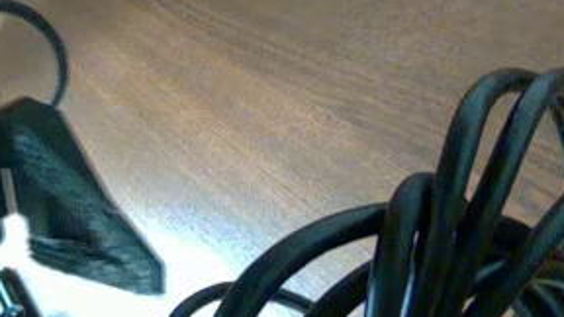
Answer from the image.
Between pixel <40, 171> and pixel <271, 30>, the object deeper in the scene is pixel <271, 30>.
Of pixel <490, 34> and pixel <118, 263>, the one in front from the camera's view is pixel <118, 263>.
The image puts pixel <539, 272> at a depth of 130 mm.
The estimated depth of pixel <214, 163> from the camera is 513 mm.
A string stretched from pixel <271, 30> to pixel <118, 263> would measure 348 mm.
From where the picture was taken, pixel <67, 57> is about 736 mm away.
